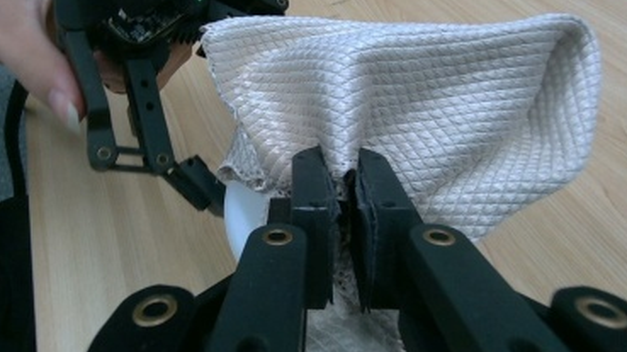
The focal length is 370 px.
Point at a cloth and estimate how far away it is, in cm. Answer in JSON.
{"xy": [420, 94], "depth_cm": 10.6}
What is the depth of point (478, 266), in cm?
6.1
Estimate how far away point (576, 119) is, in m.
0.104
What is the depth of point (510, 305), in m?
0.052
